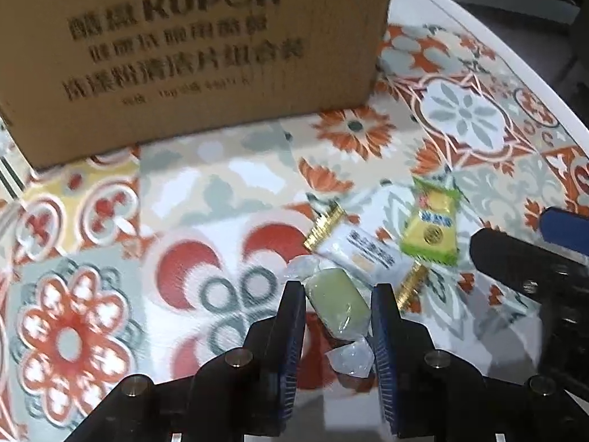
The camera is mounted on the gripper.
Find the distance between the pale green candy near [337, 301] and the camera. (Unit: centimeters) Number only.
12.7
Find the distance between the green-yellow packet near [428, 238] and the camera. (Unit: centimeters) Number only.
17.3
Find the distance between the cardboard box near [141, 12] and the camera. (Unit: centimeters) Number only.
12.2
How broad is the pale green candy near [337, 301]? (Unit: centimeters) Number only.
1.8
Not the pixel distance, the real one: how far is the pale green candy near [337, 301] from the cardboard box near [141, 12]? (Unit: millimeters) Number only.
152
